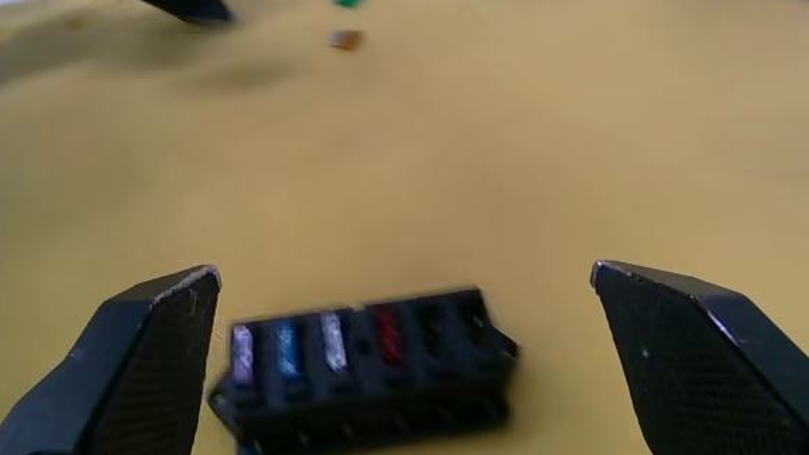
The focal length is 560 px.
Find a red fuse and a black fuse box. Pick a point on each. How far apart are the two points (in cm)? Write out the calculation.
Red fuse: at (388, 327), depth ≈ 18.5 cm
Black fuse box: at (419, 369), depth ≈ 17.5 cm
Difference across the image ≈ 1.5 cm
Depth difference = 18.5 - 17.5 = 1.0 cm
Straight-line distance = sqrt(difference across the image^2 + depth difference^2) = sqrt(1.5^2 + 1.0^2) = 1.8 cm
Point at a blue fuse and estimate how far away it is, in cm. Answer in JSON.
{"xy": [288, 343], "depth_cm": 18.0}
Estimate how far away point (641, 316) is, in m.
0.09
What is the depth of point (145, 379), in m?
0.07
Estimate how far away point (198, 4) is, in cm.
36.0
